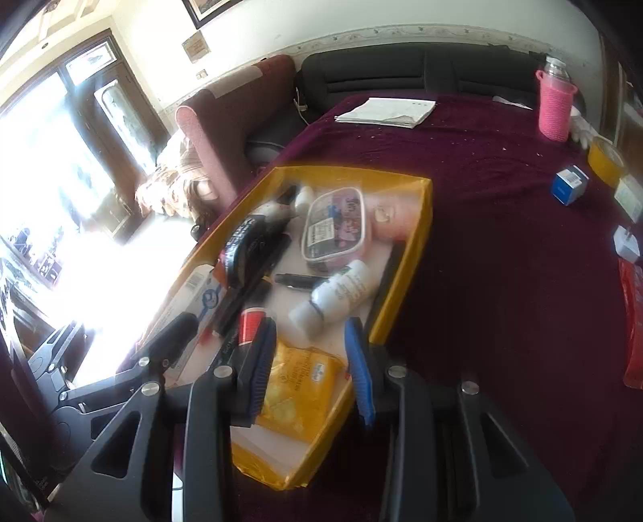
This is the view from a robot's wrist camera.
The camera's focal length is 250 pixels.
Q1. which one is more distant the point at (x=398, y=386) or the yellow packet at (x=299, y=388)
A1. The yellow packet at (x=299, y=388) is the farther one.

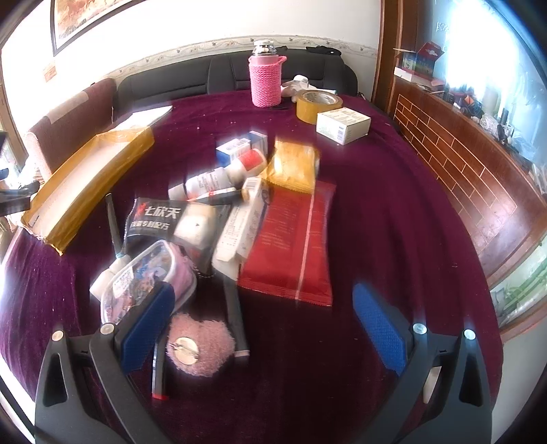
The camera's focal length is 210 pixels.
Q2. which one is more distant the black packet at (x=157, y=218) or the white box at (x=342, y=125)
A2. The white box is the farther one.

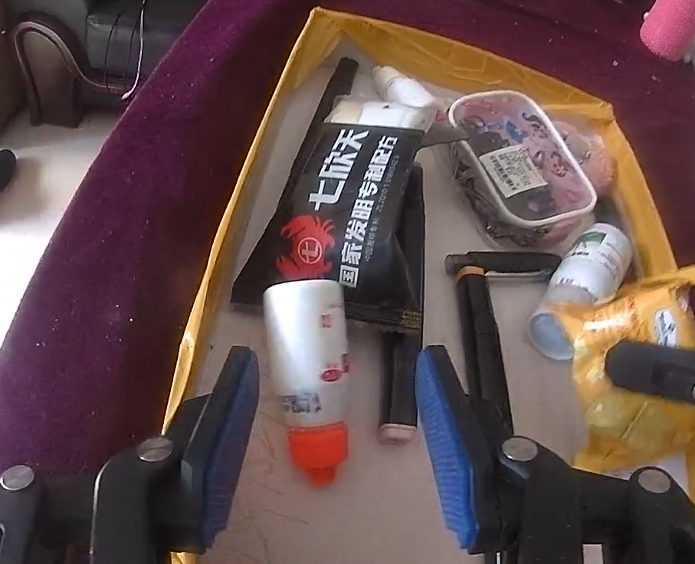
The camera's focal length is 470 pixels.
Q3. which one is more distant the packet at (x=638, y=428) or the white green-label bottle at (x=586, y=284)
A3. The white green-label bottle is the farther one.

